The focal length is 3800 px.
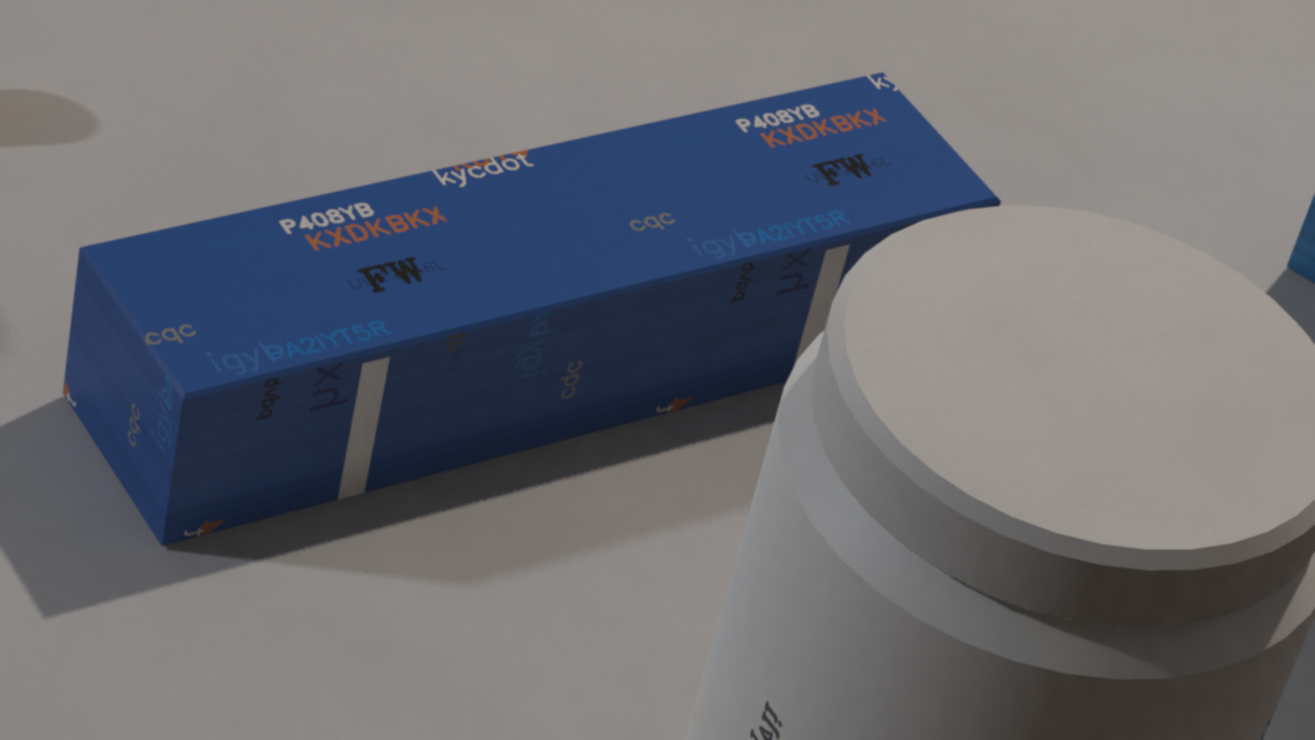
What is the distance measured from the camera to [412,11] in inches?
32.86

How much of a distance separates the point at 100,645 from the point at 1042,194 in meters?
0.25

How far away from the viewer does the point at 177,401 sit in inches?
26.52

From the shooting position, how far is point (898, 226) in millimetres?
748

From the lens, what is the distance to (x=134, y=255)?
69.7 centimetres

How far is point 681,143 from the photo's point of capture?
0.75m

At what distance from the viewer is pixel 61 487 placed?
0.70m

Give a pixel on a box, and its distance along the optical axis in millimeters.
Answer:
(487, 301), 706 millimeters

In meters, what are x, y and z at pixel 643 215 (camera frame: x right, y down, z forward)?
(-0.003, -0.030, 0.734)

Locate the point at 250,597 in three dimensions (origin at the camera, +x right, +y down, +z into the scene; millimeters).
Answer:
(-74, 41, 691)

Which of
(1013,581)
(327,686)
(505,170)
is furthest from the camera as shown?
(505,170)

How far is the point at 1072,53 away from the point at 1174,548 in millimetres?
365

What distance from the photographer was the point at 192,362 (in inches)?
26.71

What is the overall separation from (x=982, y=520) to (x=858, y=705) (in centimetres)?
4.1

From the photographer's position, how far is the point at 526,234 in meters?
0.72

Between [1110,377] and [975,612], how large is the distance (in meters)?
0.04

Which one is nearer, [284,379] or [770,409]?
[284,379]

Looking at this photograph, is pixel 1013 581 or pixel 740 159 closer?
pixel 1013 581
